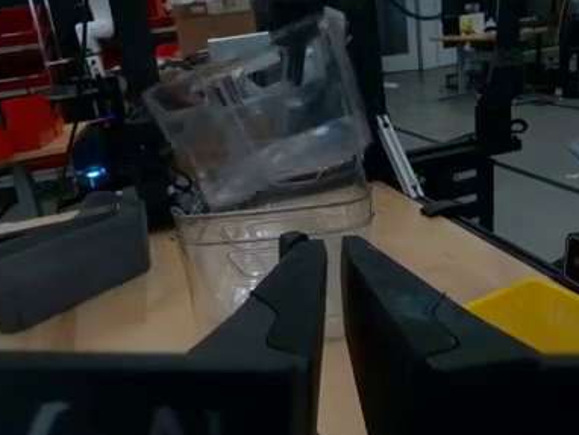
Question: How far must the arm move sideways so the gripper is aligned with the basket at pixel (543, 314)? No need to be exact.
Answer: 17 cm to the right

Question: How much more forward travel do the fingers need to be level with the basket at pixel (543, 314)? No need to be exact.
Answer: 20 cm

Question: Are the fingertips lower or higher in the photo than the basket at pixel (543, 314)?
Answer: higher

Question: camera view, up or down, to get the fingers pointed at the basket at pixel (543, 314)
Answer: down

